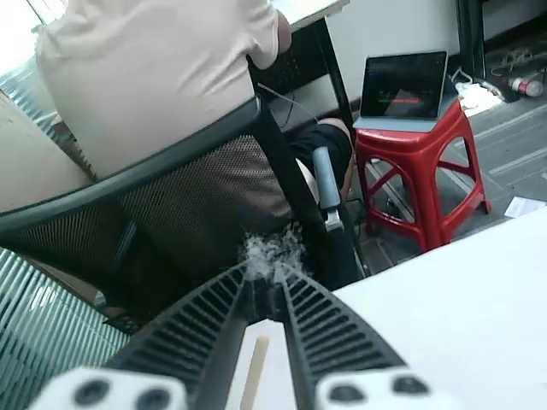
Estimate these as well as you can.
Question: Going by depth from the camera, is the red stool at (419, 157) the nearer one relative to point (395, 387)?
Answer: nope

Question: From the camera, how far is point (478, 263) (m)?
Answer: 0.375m

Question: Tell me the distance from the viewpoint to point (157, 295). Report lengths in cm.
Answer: 64.7cm

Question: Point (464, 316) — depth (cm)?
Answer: 34.6cm

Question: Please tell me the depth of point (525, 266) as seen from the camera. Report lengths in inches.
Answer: 13.9in

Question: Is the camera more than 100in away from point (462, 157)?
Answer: nope

